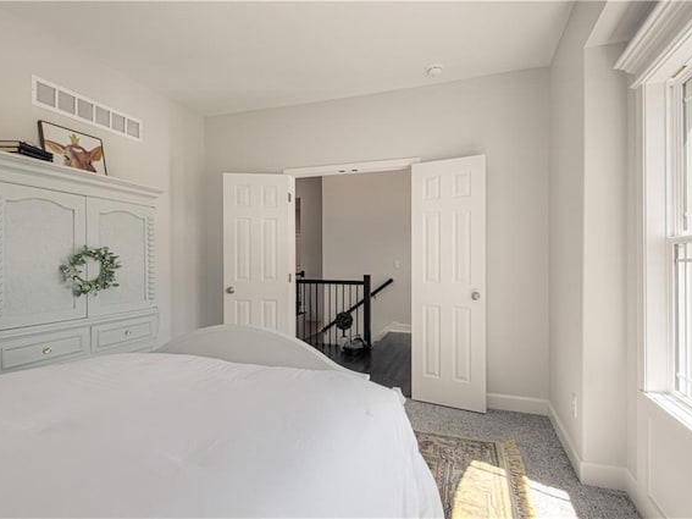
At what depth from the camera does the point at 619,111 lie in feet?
6.19

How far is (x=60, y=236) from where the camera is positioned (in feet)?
7.04

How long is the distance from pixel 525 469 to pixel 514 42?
9.08 ft

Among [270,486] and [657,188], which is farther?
[657,188]

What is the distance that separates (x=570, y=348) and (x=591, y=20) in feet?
5.99

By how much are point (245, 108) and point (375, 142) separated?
1.43m

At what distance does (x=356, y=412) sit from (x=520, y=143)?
2.68 meters

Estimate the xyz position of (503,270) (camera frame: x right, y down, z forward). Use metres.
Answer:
(1.30, 0.09, 2.98)

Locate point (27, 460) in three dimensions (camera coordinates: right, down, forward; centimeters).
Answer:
(-66, 42, 74)

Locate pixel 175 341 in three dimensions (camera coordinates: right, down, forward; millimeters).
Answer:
(-855, 409, 1801)

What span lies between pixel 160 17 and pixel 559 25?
2580 millimetres

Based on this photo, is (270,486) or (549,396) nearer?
(270,486)

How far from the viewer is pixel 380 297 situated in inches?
245

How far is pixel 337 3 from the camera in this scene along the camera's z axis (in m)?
2.16

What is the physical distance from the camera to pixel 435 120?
317 cm

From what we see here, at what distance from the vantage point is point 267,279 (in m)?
3.57

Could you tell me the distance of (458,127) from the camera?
3.10 m

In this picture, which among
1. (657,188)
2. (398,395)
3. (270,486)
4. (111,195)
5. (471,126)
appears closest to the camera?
(270,486)

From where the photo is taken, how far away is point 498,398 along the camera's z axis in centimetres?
296

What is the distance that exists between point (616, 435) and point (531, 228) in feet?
5.04

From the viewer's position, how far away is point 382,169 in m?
3.35

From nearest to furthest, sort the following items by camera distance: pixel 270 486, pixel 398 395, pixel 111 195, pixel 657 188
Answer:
1. pixel 270 486
2. pixel 398 395
3. pixel 657 188
4. pixel 111 195

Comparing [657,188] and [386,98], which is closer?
[657,188]
